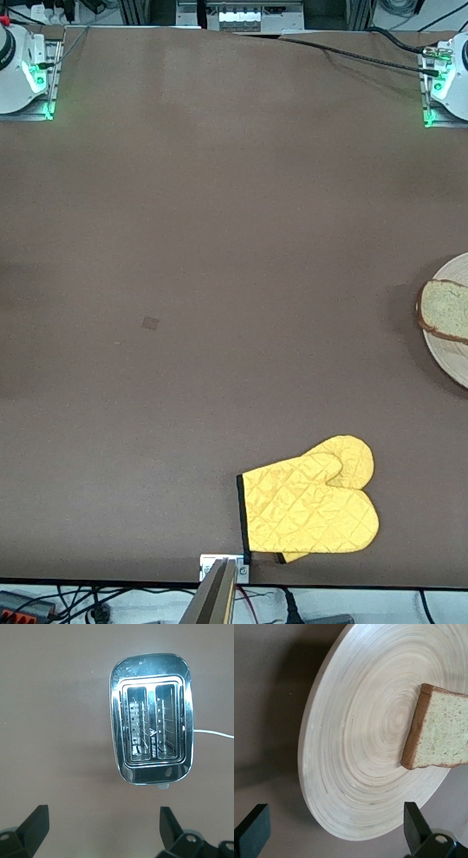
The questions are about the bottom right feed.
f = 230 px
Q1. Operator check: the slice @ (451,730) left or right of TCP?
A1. right

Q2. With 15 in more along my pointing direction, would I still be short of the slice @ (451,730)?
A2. no

